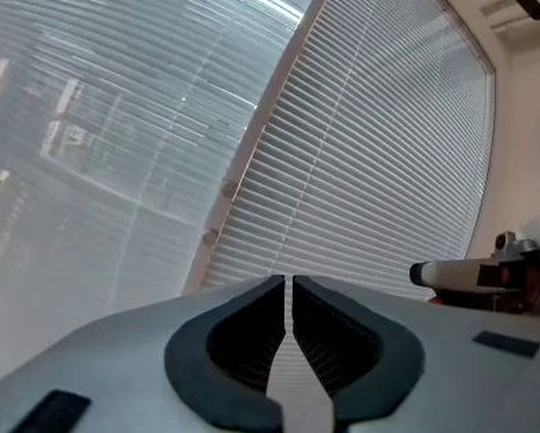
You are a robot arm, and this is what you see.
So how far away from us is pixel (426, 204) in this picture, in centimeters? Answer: 63 cm.
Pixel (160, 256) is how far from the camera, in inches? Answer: 18 in.
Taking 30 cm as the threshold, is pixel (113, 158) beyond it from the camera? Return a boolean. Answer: True
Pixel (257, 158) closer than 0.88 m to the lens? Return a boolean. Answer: True
